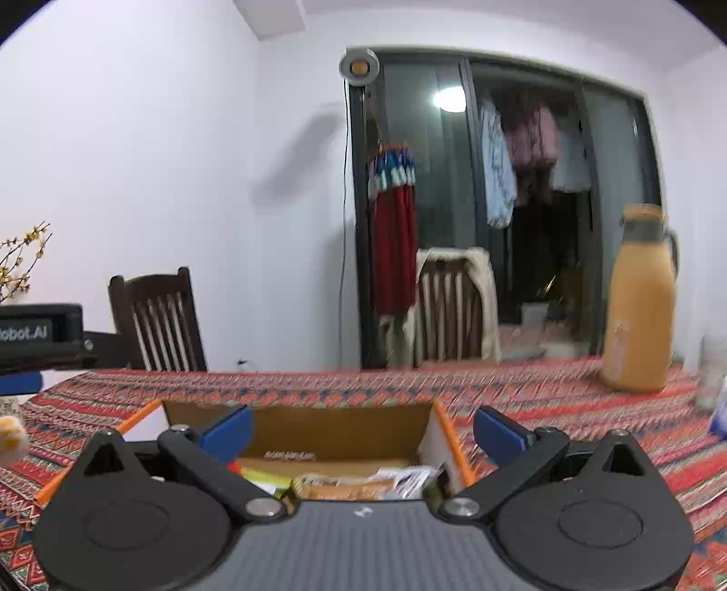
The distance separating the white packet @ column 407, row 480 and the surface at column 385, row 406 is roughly 10.5 centimetres.
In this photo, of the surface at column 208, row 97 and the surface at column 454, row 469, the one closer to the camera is the surface at column 454, row 469.
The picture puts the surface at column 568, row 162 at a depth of 219.9 centimetres.
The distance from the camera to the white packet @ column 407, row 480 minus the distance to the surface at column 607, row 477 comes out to 18.6 centimetres.
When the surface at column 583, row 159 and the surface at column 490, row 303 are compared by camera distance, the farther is the surface at column 583, row 159.
